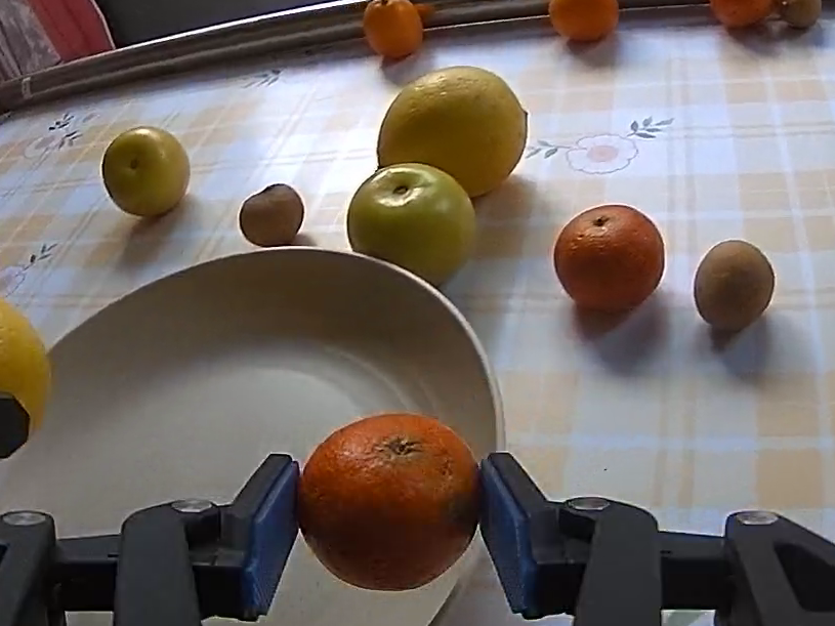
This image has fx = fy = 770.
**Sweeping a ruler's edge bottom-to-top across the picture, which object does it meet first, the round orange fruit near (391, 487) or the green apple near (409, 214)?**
the round orange fruit

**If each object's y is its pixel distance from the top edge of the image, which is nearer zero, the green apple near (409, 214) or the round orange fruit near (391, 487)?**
the green apple

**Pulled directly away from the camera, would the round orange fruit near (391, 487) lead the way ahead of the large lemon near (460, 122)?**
no

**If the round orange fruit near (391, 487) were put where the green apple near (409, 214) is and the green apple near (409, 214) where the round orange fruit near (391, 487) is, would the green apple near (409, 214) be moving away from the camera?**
no

